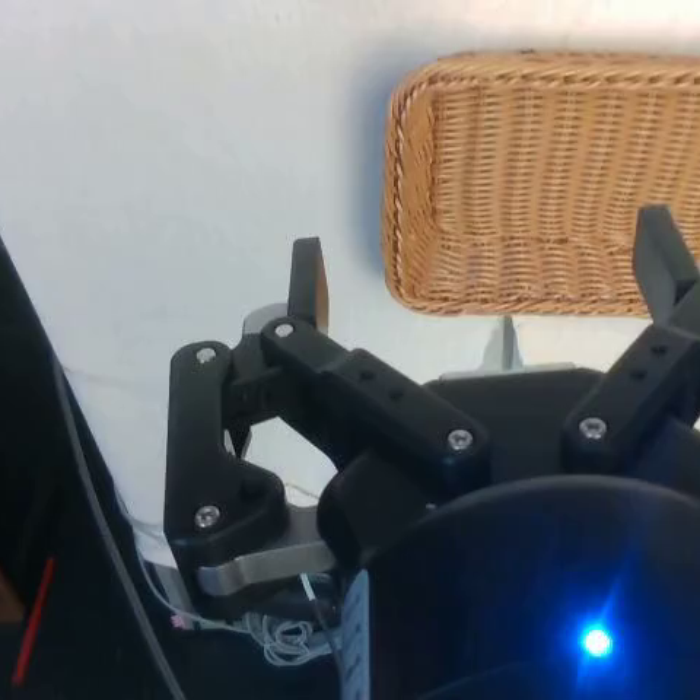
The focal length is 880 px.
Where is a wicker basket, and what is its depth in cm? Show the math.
Pixel: (528, 159)
Edge pixels: (608, 54), (608, 312)
Size in pixels = 312 - 54 = 258 px
Actual size: about 17.9 cm
Depth = focal length * actual size / size in pixels = 880 * 17.9 / 258 = 61.1 cm
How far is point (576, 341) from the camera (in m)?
0.728
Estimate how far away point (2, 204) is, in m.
0.646
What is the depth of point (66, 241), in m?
0.668
